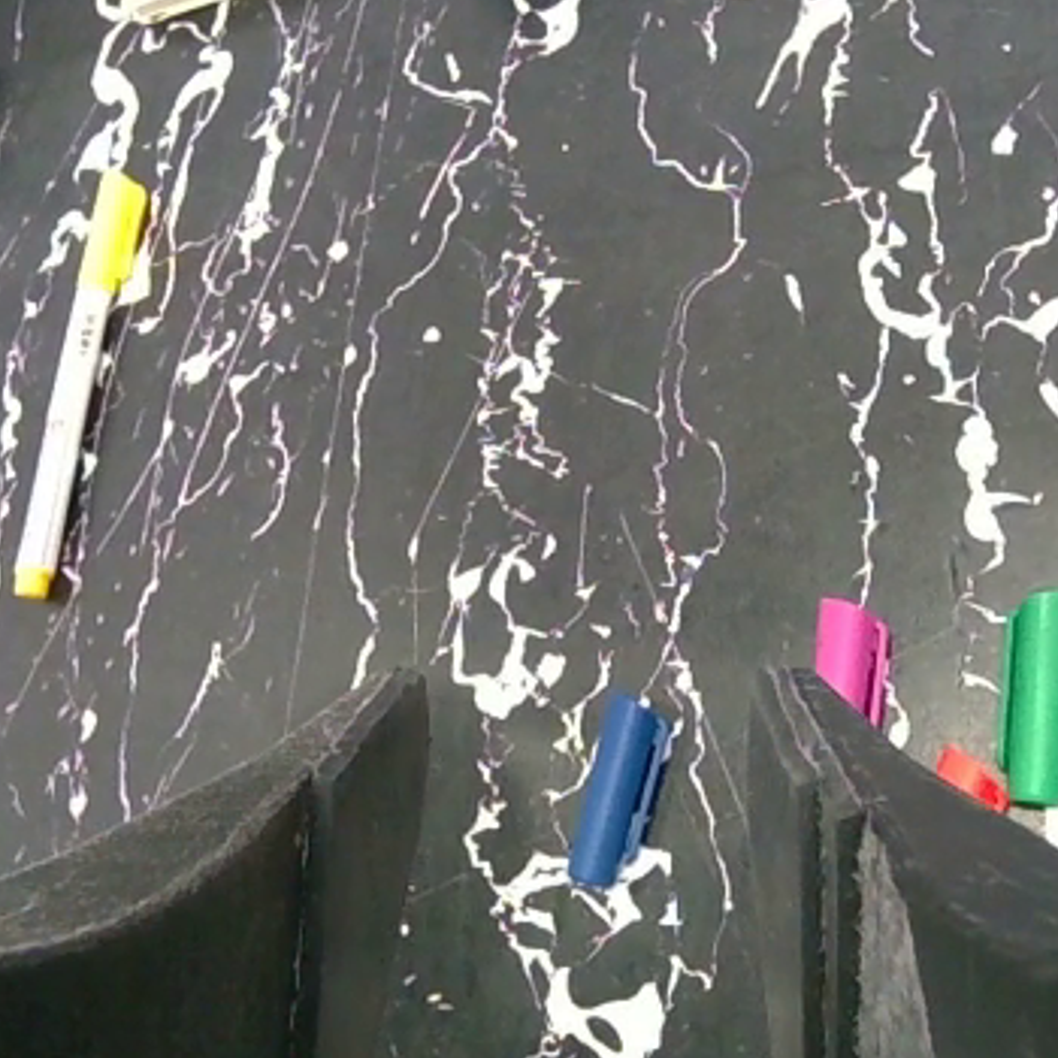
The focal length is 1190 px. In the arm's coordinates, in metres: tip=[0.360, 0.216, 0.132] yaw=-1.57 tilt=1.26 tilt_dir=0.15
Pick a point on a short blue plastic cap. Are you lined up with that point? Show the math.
Short blue plastic cap: at (618, 784)
Going straight down, the gripper lands at: (829, 803)
Error right in the image ≈ -0.045 m
Error up in the image ≈ 0.005 m
Image right, in the arm's axes = (cos(yaw), sin(yaw)) = (cos(-1.57), sin(-1.57)) = (0.001, -1.000)
Image up, in the arm's axes = (-sin(yaw), cos(yaw)) = (1.000, 0.001)
Move = error right × image right + error up × image up = -0.045 × (0.001, -1.000) + 0.005 × (1.000, 0.001) = (0.005, 0.045) m
Target = tip + move = (0.360, 0.216) + (0.005, 0.045) = (0.365, 0.261) m
Distance to move = √(0.005² + 0.045²) = 0.045 m
Lined up (within 0.02 m)? 0.045 ≥ 0.02, so no
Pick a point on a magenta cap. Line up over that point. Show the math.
Magenta cap: at (850, 651)
Going straight down, the gripper lands at: (829, 803)
Error right in the image ≈ 0.009 m
Error up in the image ≈ 0.029 m
Image right, in the arm's axes = (cos(yaw), sin(yaw)) = (cos(-1.57), sin(-1.57)) = (0.001, -1.000)
Image up, in the arm's axes = (-sin(yaw), cos(yaw)) = (1.000, 0.001)
Move = error right × image right + error up × image up = 0.009 × (0.001, -1.000) + 0.029 × (1.000, 0.001) = (0.029, -0.009) m
Target = tip + move = (0.360, 0.216) + (0.029, -0.009) = (0.389, 0.207) m
Distance to move = √(0.029² + (-0.009)²) = 0.030 m
Already lined up (within 0.02 m)? 0.030 ≥ 0.02, so no
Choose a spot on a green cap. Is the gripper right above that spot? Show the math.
Green cap: at (1047, 696)
Going straight down, the gripper lands at: (829, 803)
Error right in the image ≈ 0.046 m
Error up in the image ≈ 0.016 m
Image right, in the arm's axes = (cos(yaw), sin(yaw)) = (cos(-1.57), sin(-1.57)) = (0.001, -1.000)
Image up, in the arm's axes = (-sin(yaw), cos(yaw)) = (1.000, 0.001)
Move = error right × image right + error up × image up = 0.046 × (0.001, -1.000) + 0.016 × (1.000, 0.001) = (0.016, -0.046) m
Target = tip + move = (0.360, 0.216) + (0.016, -0.046) = (0.376, 0.170) m
Distance to move = √(0.016² + (-0.046)²) = 0.049 m
Lined up (within 0.02 m)? 0.049 ≥ 0.02, so no
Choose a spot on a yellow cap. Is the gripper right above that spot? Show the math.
Yellow cap: at (119, 225)
Going straight down, the gripper lands at: (829, 803)
Error right in the image ≈ -0.217 m
Error up in the image ≈ 0.194 m
Image right, in the arm's axes = (cos(yaw), sin(yaw)) = (cos(-1.57), sin(-1.57)) = (0.001, -1.000)
Image up, in the arm's axes = (-sin(yaw), cos(yaw)) = (1.000, 0.001)
Move = error right × image right + error up × image up = -0.217 × (0.001, -1.000) + 0.194 × (1.000, 0.001) = (0.194, 0.217) m
Target = tip + move = (0.360, 0.216) + (0.194, 0.217) = (0.554, 0.433) m
Distance to move = √(0.194² + 0.217²) = 0.291 m
Lined up (within 0.02 m)? 0.291 ≥ 0.02, so no
